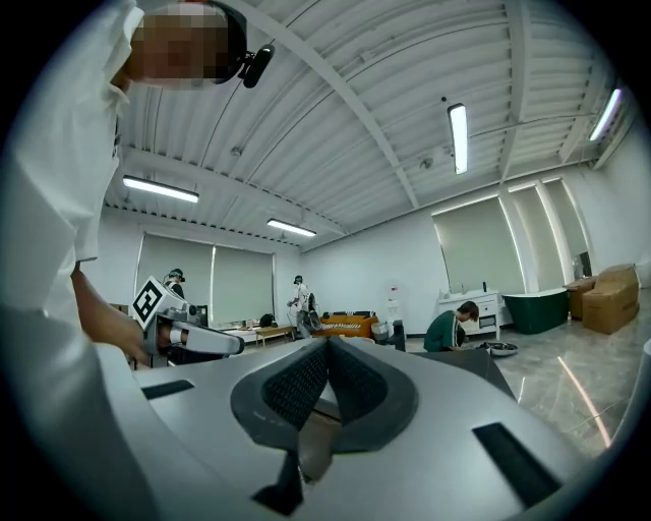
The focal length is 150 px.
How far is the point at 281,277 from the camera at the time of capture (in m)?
4.82

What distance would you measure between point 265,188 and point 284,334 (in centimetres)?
387.8

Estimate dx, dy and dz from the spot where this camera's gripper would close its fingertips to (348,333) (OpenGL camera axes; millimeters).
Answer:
(463, -1522, -3080)

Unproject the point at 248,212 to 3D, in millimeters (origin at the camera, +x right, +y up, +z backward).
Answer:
(-1705, 1071, -3025)

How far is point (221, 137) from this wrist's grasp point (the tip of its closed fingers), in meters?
2.35

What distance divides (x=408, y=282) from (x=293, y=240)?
362.4cm

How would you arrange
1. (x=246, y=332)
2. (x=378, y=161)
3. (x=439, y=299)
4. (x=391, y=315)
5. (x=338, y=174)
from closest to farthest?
(x=378, y=161)
(x=338, y=174)
(x=439, y=299)
(x=391, y=315)
(x=246, y=332)

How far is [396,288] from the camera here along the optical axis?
3071mm

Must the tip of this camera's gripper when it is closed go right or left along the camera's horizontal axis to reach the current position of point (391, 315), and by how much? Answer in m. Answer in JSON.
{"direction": "right", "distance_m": 1.334}

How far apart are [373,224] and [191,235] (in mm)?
4490

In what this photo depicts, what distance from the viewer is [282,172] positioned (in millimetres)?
2096

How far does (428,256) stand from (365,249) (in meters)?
1.55

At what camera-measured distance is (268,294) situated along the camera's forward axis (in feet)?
14.82

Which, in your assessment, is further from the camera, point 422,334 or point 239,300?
point 239,300

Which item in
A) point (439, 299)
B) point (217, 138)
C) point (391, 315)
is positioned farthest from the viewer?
point (391, 315)

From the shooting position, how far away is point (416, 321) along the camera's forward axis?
115.50 inches

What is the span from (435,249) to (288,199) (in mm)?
3186

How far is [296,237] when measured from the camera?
4.74 metres

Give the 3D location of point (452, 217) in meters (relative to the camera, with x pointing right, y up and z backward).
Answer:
(2.682, 0.960, -2.716)

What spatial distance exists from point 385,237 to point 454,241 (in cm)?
157.4

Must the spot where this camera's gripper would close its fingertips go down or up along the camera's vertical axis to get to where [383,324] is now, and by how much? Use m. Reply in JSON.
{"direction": "down", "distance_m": 1.299}

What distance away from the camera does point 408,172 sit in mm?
2232

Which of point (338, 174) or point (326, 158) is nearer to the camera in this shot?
point (326, 158)

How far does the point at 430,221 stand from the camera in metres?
2.97

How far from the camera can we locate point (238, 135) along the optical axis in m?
1.38

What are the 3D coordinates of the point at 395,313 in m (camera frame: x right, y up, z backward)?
(1.396, -1.081, -2.943)

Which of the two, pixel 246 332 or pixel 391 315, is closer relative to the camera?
pixel 391 315
